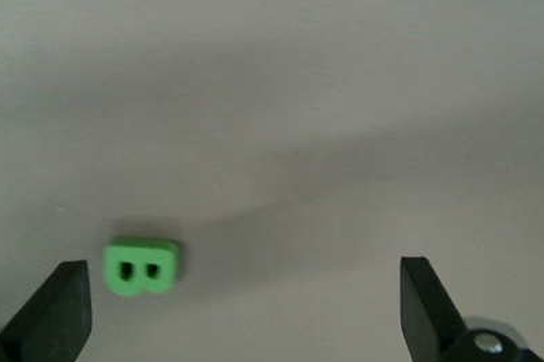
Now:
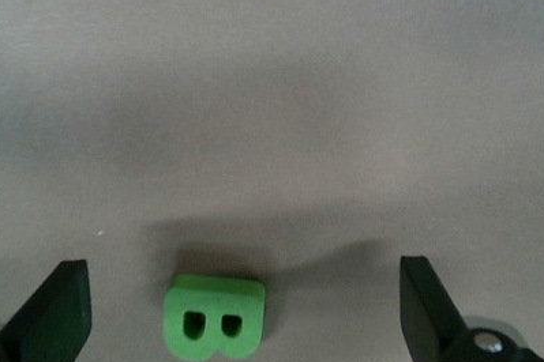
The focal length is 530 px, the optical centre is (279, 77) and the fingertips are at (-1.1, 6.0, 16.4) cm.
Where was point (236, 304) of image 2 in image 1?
[156, 256]
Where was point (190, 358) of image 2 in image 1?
[124, 293]
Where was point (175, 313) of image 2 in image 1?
[112, 263]
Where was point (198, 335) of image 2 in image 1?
[129, 278]
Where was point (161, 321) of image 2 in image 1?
[102, 269]
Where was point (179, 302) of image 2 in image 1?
[115, 256]
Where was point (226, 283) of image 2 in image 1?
[150, 241]
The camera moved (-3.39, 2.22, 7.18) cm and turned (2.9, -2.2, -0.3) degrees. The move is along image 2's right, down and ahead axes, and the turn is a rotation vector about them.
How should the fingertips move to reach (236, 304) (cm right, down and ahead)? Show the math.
In image 1: (156, 256)
Lens distortion: small
With the camera's turn undone = (156, 256) rotated by (-2.9, 2.2, 0.3) degrees = (174, 284)
Parallax in x = 174 - 236 = -62 px
Pixels from centre = 174 - 279 = -105 px
Depth = (focal length * move right - pixels from centre * move ahead) / parallax = (530 * (-3.39) - (-105) * 7.18) / (-62) = (-1796.7 - (-753.9)) / (-62) = -1042.8 / (-62) = 16.8 cm
Right of the camera = (x - centre x) * depth / focal length = (236 - 279) * 16.8 / 530 = -1.4 cm
Down from the camera = (y - centre y) * depth / focal length = (304 - 77) * 16.8 / 530 = 7.2 cm
From the fingertips = (right, down, depth) - fingertips = (-1.4, 7.2, 16.8) - (-1.1, 6.0, 16.4) = (-0.3, 1.2, 0.4) cm
Between the fingers? maybe
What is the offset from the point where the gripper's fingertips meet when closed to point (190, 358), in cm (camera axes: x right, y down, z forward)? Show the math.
In image 1: (124, 293)
Lens distortion: small
With the camera's turn undone = (124, 293) rotated by (-2.9, 2.2, 0.3) degrees = (141, 322)
Parallax in x = 141 - 190 = -49 px
Pixels from centre = 141 - 279 = -138 px
Depth = (focal length * move right - pixels from centre * move ahead) / parallax = (530 * (-3.39) - (-138) * 7.18) / (-49) = (-1796.7 - (-990.84)) / (-49) = -805.86 / (-49) = 16.4 cm
Right of the camera ~ -2.8 cm
Down from the camera ~ 8.8 cm
From the fingertips = (right, down, depth) - fingertips = (-2.8, 8.8, 16.4) - (-1.1, 6.0, 16.4) = (-1.7, 2.8, 0.0) cm
Between the fingers? no
